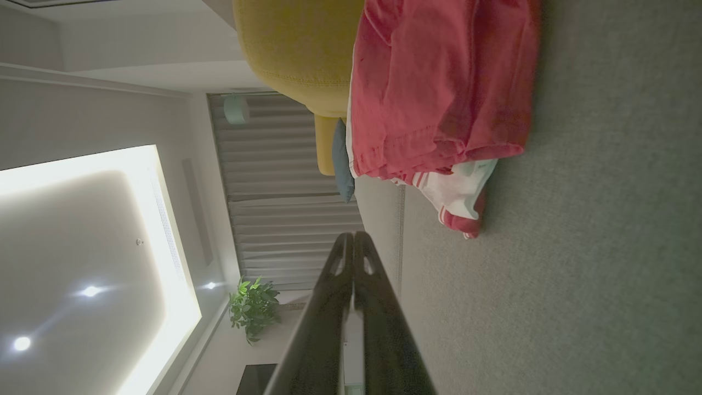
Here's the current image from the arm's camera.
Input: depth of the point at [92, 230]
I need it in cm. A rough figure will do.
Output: 202 cm
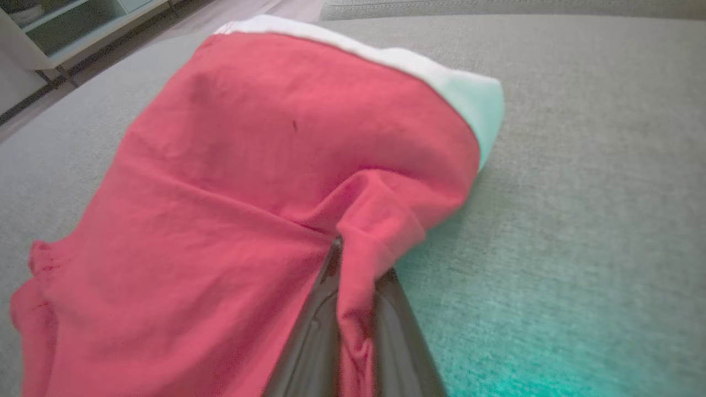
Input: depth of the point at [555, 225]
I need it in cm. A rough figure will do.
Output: 9 cm
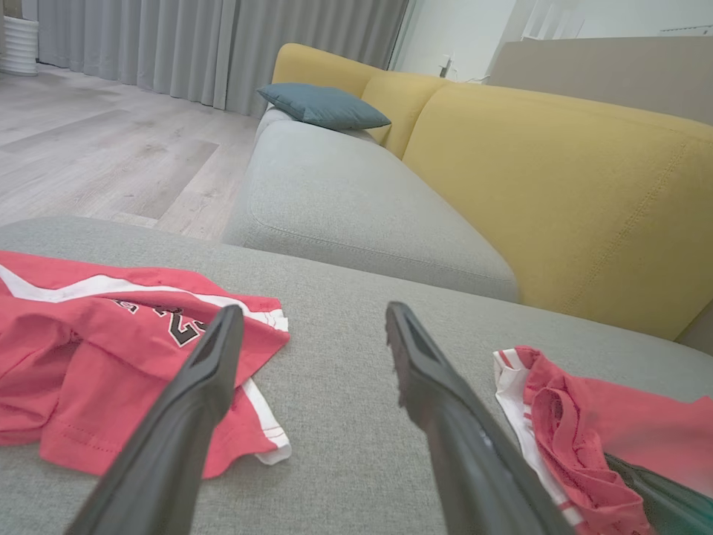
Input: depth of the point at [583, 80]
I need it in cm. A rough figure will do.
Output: 122 cm
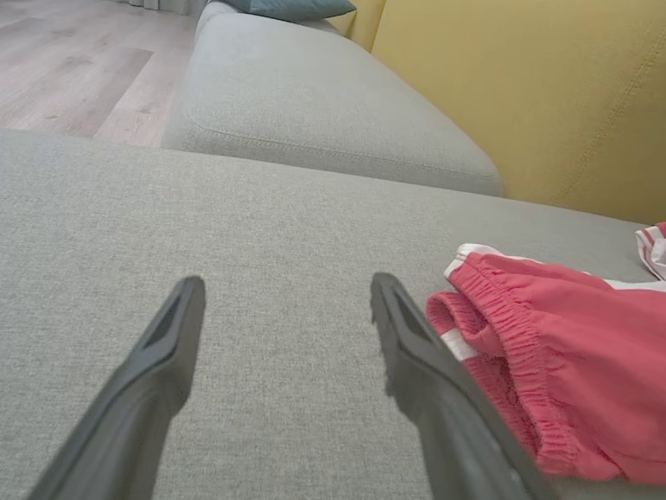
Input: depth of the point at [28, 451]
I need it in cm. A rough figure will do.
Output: 15 cm
